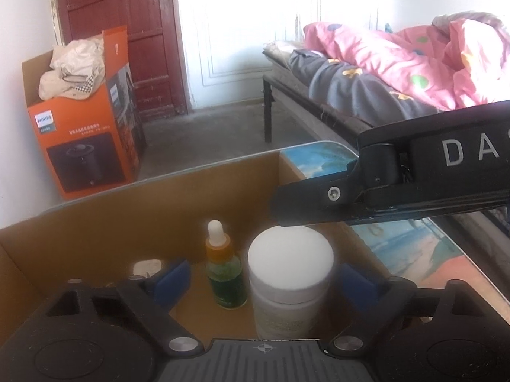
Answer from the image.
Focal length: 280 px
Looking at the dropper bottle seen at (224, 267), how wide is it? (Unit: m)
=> 0.027
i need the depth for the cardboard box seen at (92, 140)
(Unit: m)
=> 0.995
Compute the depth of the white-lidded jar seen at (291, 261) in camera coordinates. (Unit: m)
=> 0.156
